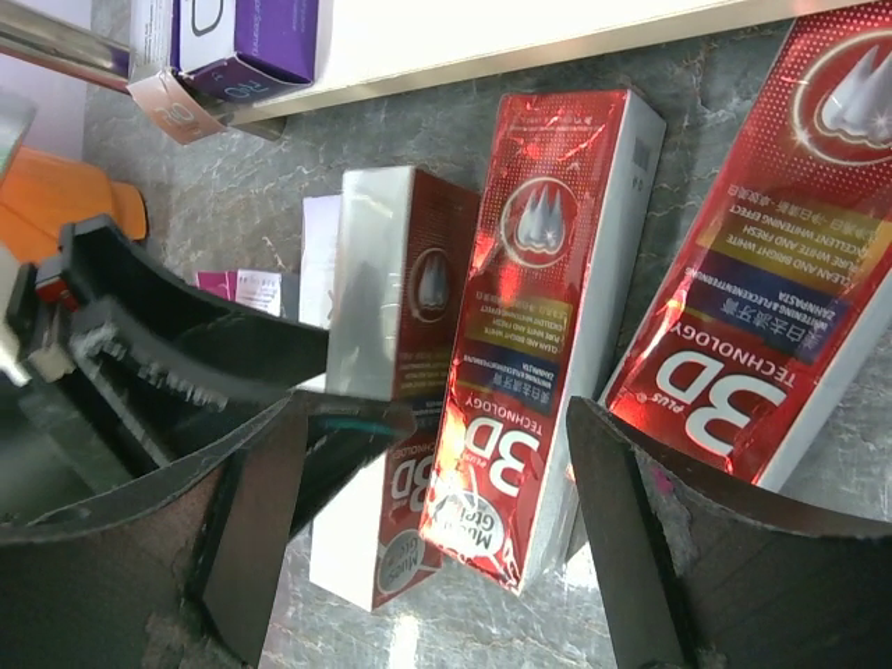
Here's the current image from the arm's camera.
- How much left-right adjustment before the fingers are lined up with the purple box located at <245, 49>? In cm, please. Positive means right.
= -8
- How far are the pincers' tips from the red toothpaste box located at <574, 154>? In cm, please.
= 11
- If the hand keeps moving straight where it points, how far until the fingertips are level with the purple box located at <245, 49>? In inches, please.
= 6
